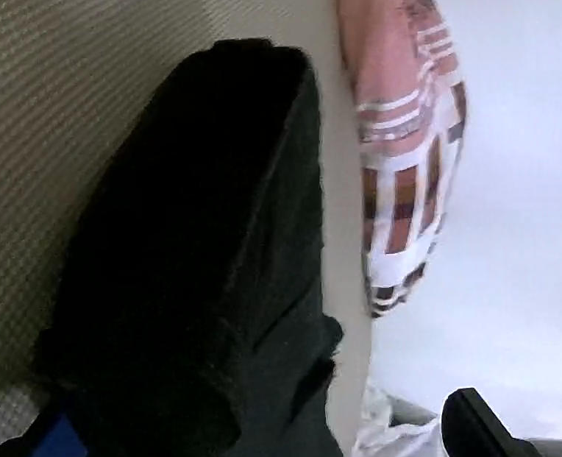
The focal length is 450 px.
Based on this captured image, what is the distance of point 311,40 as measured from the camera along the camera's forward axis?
0.376 metres

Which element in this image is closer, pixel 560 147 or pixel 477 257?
pixel 560 147

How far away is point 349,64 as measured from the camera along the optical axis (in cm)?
49.1

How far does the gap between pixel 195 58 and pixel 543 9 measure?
2.017 feet

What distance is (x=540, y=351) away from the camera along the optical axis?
1.032 metres

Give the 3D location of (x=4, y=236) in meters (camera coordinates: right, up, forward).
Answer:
(-0.069, -0.001, 0.099)

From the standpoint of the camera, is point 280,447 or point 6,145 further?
point 280,447

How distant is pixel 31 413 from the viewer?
0.107 meters

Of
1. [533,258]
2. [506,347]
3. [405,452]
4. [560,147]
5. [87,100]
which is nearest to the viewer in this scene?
[87,100]

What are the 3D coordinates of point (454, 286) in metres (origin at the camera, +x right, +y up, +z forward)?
(0.395, -0.127, 0.968)

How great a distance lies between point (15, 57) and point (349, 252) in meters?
0.515

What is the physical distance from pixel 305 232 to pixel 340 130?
0.312 meters

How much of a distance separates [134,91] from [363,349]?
78.0 cm

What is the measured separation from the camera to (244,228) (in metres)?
0.112

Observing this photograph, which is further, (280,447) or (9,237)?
(280,447)

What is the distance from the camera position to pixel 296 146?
0.496 ft

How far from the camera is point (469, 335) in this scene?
1064 mm

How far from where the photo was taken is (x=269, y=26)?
272mm

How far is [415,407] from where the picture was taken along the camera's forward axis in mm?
1376

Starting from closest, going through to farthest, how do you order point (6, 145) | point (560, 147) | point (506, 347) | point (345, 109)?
point (6, 145)
point (345, 109)
point (560, 147)
point (506, 347)

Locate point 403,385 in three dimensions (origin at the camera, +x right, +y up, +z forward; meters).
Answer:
(0.382, -0.478, 1.304)

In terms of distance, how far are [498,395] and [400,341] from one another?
41.7cm

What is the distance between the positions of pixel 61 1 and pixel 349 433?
838 millimetres
